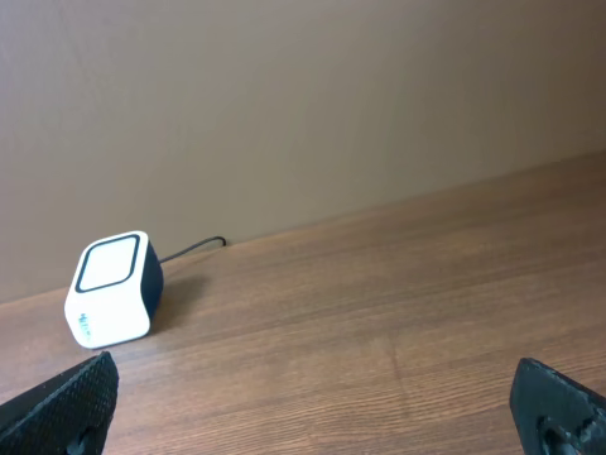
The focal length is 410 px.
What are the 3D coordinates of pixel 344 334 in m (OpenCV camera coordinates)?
(0.040, 0.102, 0.392)

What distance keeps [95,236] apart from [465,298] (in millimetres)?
528

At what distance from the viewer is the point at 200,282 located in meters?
0.557

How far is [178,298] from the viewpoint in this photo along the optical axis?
1.746 ft

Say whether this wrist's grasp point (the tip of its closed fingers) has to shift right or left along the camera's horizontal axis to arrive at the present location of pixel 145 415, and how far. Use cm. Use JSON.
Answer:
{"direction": "left", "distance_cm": 14.0}

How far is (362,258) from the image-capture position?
1.663 ft

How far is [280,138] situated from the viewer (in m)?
0.579

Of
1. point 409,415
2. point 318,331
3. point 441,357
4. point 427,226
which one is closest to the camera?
point 409,415

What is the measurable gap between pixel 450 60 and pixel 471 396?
0.439 meters

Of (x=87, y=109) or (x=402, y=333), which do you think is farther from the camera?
(x=87, y=109)

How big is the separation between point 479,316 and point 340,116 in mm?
329

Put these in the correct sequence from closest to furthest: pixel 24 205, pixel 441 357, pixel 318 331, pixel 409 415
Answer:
pixel 409 415 → pixel 441 357 → pixel 318 331 → pixel 24 205

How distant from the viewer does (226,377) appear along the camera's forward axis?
0.379m

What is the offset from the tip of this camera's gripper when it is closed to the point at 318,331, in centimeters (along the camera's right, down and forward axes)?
(1.3, 6.8, 30.8)

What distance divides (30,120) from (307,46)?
1.244 ft

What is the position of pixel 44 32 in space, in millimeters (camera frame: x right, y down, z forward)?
(-316, -239, 506)

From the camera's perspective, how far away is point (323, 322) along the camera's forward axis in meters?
0.416

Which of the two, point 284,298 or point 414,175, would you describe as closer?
point 284,298

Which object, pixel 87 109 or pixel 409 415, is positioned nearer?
pixel 409 415

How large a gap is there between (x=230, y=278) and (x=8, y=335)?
0.309m

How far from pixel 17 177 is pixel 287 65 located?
0.408 metres

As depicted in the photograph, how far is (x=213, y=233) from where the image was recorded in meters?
0.634

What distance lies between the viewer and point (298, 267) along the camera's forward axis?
0.527 metres

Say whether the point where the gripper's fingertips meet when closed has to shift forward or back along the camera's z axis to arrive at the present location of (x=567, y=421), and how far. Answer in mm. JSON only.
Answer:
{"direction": "back", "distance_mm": 22}

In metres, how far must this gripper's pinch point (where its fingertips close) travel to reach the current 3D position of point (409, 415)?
0.236

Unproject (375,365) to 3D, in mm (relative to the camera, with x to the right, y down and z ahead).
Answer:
(62, 117, 345)

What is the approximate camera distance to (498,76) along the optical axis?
1.839 ft
